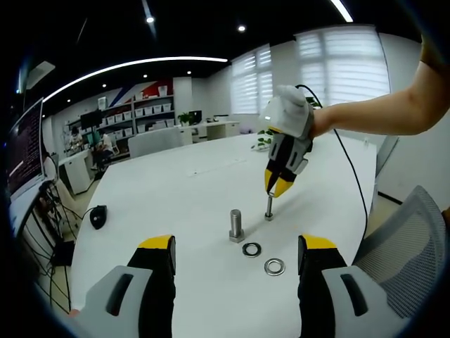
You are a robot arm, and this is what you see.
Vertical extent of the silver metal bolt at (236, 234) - 6.6 centimeters
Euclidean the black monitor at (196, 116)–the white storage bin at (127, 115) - 195.0 centimeters
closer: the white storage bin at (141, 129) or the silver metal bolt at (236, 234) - the silver metal bolt
